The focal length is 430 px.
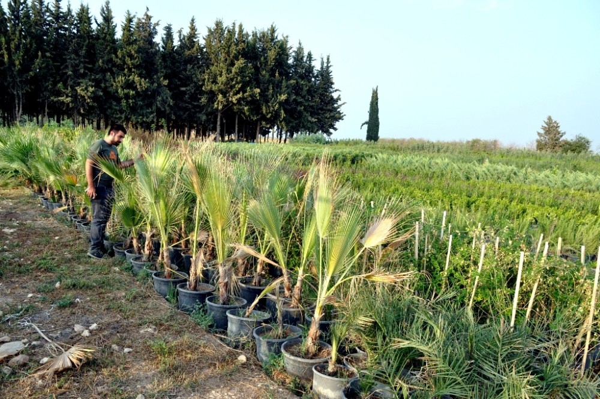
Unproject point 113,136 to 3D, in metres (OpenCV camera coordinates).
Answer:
(-2.60, -0.88, 5.95)

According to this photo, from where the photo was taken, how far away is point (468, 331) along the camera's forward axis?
2.77 meters

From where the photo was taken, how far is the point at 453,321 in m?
2.99

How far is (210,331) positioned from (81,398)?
1.28 metres

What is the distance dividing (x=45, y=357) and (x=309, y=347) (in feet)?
6.76

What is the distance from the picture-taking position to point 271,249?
5055 millimetres

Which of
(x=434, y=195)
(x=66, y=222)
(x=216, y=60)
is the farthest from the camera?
(x=216, y=60)

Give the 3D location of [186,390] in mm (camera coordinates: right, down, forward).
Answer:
(-807, 1359, 3047)

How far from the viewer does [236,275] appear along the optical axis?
15.5ft

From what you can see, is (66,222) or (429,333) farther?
(66,222)

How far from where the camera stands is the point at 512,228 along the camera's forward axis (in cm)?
439

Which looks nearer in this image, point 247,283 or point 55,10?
point 247,283

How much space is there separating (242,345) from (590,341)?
2725mm

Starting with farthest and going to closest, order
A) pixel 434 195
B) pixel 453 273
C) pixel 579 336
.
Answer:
pixel 434 195
pixel 453 273
pixel 579 336

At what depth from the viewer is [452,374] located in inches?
97.7

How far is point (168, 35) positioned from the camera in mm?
37375

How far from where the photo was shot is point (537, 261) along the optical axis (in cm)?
352

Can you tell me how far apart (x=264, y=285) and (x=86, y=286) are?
6.84 feet

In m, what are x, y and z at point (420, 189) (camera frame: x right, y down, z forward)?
(2.15, -0.18, 7.58)

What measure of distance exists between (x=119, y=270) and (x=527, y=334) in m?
4.69

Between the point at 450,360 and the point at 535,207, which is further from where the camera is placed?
the point at 535,207

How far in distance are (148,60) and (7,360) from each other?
1384 inches

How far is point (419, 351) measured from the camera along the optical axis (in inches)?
113
